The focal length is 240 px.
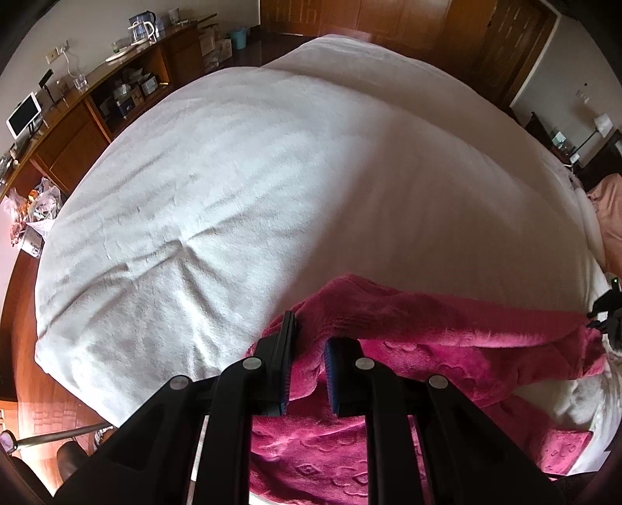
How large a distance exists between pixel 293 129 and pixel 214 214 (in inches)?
8.07

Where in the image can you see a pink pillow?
(610, 209)

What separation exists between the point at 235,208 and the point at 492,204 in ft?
1.533

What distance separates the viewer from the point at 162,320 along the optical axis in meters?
0.307

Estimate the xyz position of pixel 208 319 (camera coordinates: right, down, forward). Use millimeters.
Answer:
(-145, 87, 315)

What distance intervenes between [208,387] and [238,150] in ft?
1.294

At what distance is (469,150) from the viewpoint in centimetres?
40.0

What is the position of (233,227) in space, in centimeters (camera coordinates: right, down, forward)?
(-11.7, -4.7, 35.0)

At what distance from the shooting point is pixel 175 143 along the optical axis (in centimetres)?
38.0

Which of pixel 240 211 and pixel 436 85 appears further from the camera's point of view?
pixel 436 85

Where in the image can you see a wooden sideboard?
(97, 105)

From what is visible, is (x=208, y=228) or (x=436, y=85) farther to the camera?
(x=436, y=85)

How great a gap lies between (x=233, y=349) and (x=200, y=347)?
5.2 cm

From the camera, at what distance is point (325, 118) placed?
0.400 m

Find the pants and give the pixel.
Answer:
(447, 349)

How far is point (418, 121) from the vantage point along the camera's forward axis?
41.3 cm

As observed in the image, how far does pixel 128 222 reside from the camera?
33.7cm

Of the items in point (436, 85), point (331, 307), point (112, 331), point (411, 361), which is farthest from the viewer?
point (436, 85)

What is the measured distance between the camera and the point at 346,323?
111 millimetres

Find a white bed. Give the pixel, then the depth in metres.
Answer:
(272, 175), 0.367 metres

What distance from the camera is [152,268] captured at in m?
0.330
